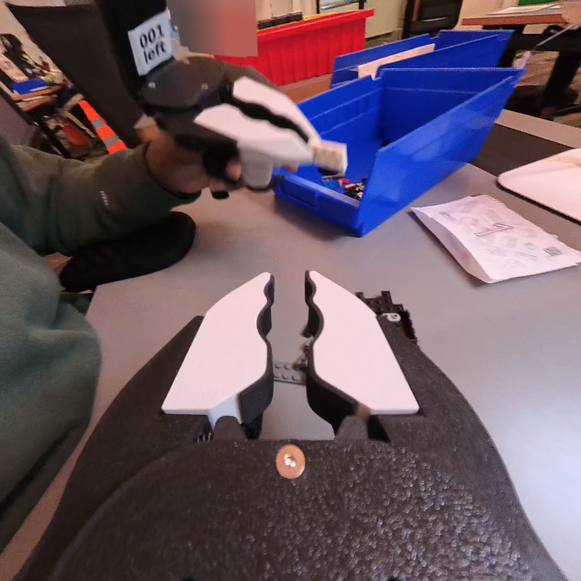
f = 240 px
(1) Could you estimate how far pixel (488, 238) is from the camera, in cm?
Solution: 25.5 centimeters
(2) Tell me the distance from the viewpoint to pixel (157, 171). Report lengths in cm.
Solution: 27.1 centimeters
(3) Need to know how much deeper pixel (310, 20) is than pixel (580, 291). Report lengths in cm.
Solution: 56.7 centimeters
